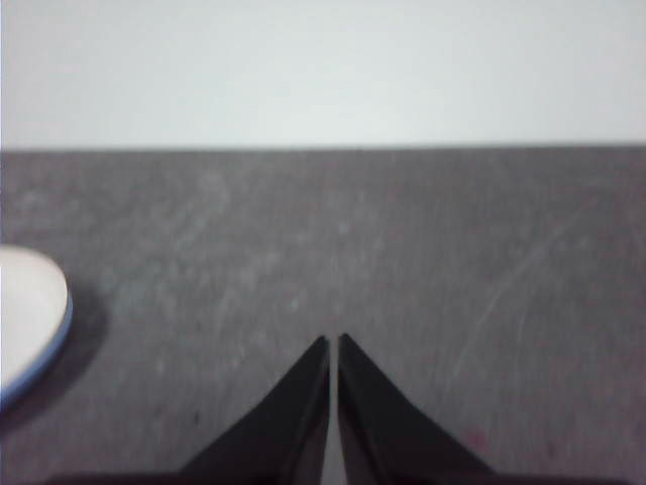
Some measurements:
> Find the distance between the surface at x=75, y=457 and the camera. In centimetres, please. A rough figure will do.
It's about 25 centimetres away.
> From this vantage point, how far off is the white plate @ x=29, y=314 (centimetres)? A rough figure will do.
Looks like 34 centimetres.
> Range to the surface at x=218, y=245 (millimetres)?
The camera is 448 millimetres from the surface at x=218, y=245.
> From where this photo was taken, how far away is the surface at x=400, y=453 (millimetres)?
That's 71 millimetres.
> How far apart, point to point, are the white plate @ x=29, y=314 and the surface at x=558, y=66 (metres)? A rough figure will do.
Roughly 0.67 metres.
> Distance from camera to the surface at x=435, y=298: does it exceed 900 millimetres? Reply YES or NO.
NO
